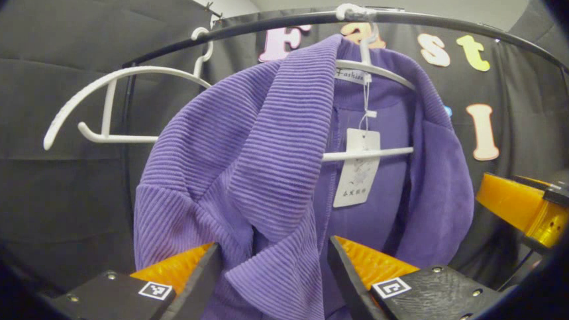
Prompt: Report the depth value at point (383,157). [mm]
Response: 217 mm, roughly.

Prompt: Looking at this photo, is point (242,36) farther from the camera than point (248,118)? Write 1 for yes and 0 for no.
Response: 1

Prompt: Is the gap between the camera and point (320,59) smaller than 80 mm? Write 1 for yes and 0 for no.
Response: 0

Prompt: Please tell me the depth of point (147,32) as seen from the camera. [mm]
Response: 625 mm, roughly.

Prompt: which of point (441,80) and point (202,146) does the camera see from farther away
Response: Point (441,80) is the more distant one.

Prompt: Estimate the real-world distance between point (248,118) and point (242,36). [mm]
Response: Best guess: 1026 mm.

